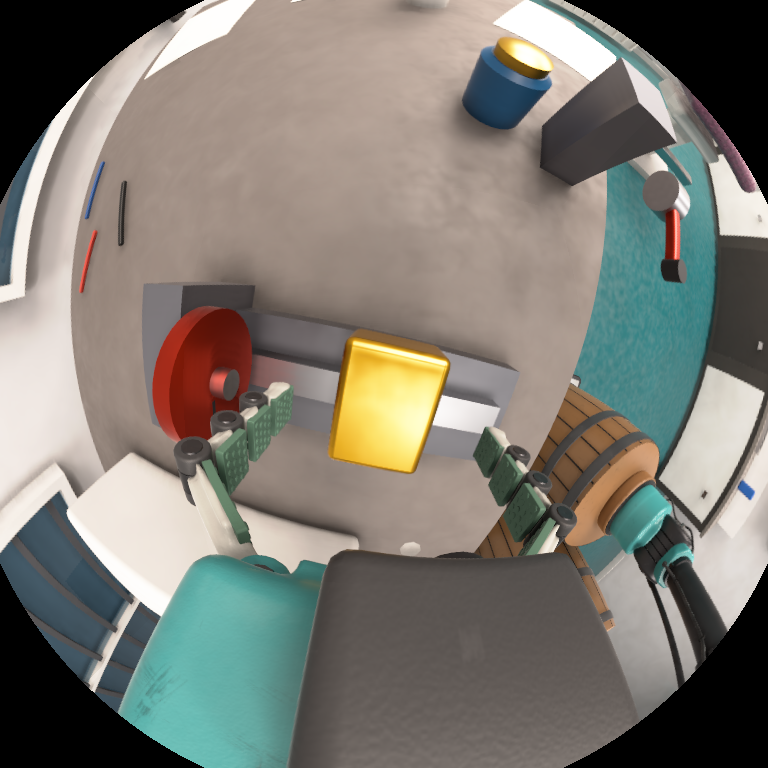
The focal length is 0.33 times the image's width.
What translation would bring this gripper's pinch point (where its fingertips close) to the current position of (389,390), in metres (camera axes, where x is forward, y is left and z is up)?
(0.015, -0.001, 0.019)

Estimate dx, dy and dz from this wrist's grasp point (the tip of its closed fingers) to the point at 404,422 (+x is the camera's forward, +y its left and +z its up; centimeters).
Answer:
(2.3, -1.1, -0.3)

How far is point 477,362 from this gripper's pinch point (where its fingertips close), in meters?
0.13

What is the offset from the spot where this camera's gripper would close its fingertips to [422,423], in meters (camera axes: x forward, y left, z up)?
(0.023, -0.023, -0.003)

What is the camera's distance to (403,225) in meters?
0.22

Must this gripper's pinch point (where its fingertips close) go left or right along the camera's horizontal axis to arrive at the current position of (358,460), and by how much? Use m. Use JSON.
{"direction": "left", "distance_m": 0.021}

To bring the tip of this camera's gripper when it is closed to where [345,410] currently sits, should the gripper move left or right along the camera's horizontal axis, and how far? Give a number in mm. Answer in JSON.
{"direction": "left", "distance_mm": 28}

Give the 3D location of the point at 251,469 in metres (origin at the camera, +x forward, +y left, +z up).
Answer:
(0.324, 0.193, -0.125)

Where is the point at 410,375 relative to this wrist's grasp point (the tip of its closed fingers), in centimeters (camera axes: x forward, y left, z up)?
(1.2, -1.4, 2.9)

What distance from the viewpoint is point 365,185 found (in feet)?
0.68

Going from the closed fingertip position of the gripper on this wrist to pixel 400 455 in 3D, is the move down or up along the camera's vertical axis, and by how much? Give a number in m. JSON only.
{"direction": "down", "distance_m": 0.028}

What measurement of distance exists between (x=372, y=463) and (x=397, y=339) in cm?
9.2

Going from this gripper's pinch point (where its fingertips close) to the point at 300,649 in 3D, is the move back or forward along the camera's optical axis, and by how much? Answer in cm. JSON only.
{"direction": "back", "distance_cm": 12.8}

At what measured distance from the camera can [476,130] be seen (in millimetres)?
173

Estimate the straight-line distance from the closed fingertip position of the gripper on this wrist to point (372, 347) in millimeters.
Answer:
47

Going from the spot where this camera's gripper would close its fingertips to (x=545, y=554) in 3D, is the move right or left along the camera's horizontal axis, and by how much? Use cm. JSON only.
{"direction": "right", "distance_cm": 1.8}

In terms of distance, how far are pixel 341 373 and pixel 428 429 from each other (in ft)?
0.23

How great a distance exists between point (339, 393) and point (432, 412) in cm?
6.3

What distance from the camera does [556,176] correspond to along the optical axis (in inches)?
7.22

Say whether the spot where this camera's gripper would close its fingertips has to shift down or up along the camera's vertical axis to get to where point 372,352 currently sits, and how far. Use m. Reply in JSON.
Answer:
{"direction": "up", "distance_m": 0.043}
